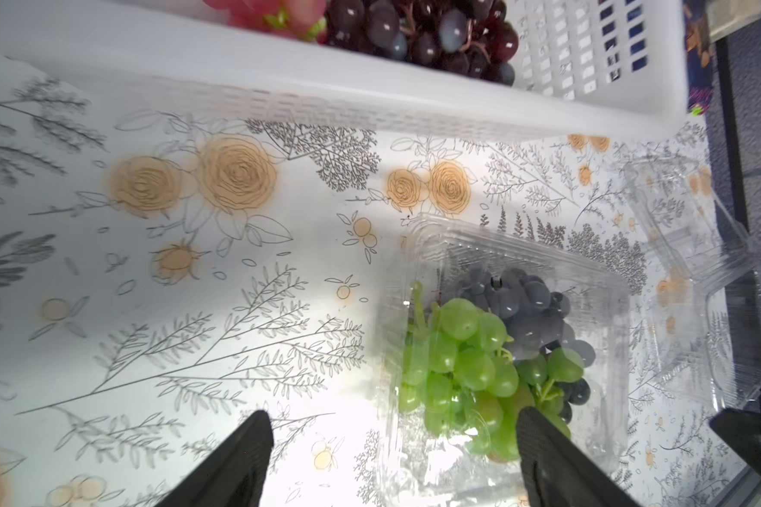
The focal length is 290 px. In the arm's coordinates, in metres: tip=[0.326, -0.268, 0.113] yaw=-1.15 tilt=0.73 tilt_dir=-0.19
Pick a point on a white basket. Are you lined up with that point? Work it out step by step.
White basket: at (155, 58)
Spot straight below the gripper: (321, 360)
Error right in the picture ≈ -0.066 m
Error up in the picture ≈ 0.089 m
Picture right, in the arm's axes = (cos(yaw), sin(yaw)) = (cos(-1.15), sin(-1.15)) = (0.408, -0.913)
Picture up, in the arm's axes = (-sin(yaw), cos(yaw)) = (0.913, 0.408)
Move = error right × picture right + error up × picture up = -0.066 × (0.408, -0.913) + 0.089 × (0.913, 0.408) = (0.054, 0.097) m
Goal = tip + move = (0.326, -0.268) + (0.054, 0.097) = (0.380, -0.171) m
Distance to move = √(0.054² + 0.097²) = 0.111 m
Lined up (within 0.02 m)? 0.111 ≥ 0.02, so no
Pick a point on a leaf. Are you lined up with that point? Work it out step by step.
Leaf: at (272, 232)
Spot straight below the gripper: (321, 360)
Error right in the picture ≈ -0.031 m
Error up in the picture ≈ 0.072 m
Picture right, in the arm's axes = (cos(yaw), sin(yaw)) = (cos(-1.15), sin(-1.15)) = (0.408, -0.913)
Picture up, in the arm's axes = (-sin(yaw), cos(yaw)) = (0.913, 0.408)
Move = error right × picture right + error up × picture up = -0.031 × (0.408, -0.913) + 0.072 × (0.913, 0.408) = (0.053, 0.058) m
Goal = tip + move = (0.326, -0.268) + (0.053, 0.058) = (0.379, -0.210) m
Distance to move = √(0.053² + 0.058²) = 0.079 m
Lined up (within 0.02 m)? 0.079 ≥ 0.02, so no
